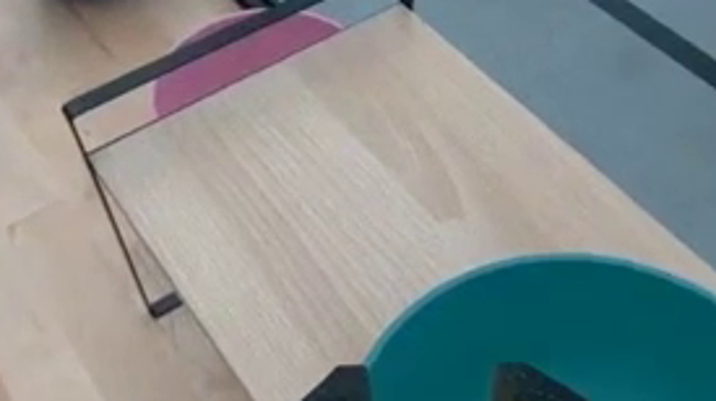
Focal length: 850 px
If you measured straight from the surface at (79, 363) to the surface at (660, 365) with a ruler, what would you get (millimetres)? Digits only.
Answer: 366
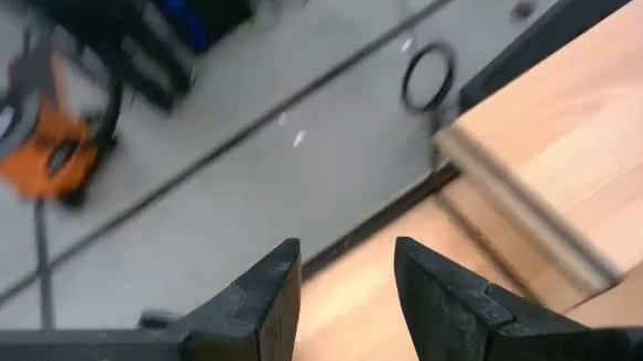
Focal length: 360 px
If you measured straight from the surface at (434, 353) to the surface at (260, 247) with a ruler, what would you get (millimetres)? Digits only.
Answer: 1461
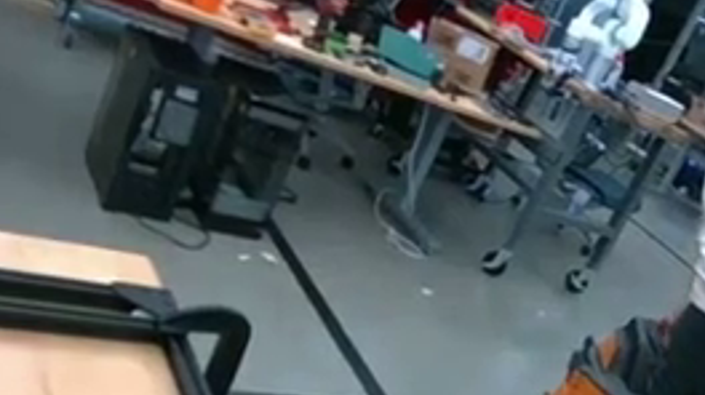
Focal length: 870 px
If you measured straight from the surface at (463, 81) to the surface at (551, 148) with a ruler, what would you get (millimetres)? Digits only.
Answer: 484
